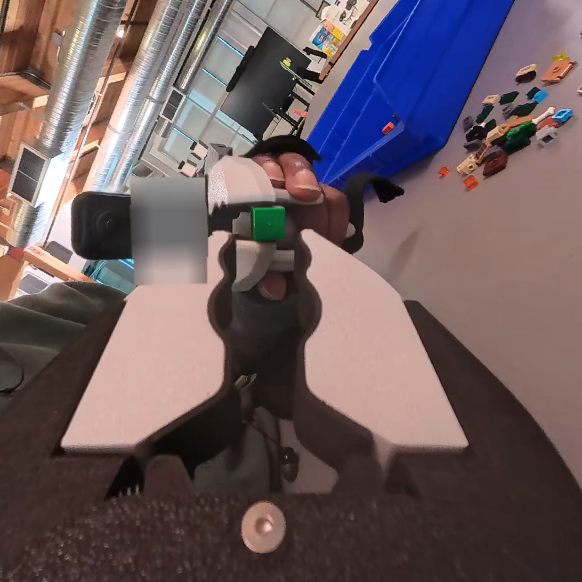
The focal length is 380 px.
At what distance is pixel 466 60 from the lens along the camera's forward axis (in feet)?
1.31

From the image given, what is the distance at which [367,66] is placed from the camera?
1.933 feet

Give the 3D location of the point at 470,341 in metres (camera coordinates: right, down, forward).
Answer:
(0.099, 0.026, 0.223)

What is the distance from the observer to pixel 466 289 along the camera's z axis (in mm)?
248

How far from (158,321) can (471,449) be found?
2.61 inches

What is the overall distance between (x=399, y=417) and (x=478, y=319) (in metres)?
0.18

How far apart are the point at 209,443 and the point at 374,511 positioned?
0.03m

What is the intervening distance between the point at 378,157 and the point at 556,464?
40.2 cm

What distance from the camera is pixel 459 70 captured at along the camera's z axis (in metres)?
0.40

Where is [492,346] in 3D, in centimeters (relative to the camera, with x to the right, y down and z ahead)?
(10.4, 2.7, 20.9)

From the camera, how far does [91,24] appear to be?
3.04 m

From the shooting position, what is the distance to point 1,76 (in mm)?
3492

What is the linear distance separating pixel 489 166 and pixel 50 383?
314mm

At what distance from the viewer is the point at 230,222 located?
21.2 cm

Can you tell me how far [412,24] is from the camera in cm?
36.6

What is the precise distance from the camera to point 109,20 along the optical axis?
3162 millimetres

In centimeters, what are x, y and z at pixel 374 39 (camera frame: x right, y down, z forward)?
(13.4, -41.5, 59.8)
